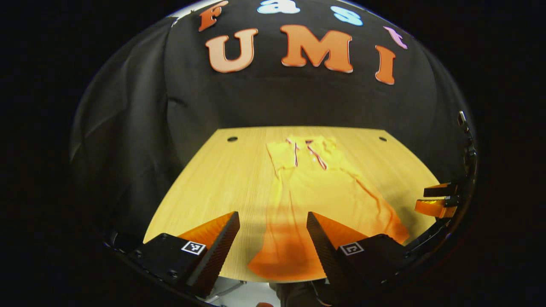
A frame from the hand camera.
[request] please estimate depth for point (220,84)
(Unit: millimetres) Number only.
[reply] 620
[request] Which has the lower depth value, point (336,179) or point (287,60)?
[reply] point (336,179)
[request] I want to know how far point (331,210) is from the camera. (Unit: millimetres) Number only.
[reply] 284
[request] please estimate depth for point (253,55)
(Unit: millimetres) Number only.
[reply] 508
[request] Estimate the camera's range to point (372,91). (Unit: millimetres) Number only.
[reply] 535
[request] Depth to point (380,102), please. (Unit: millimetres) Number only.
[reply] 579
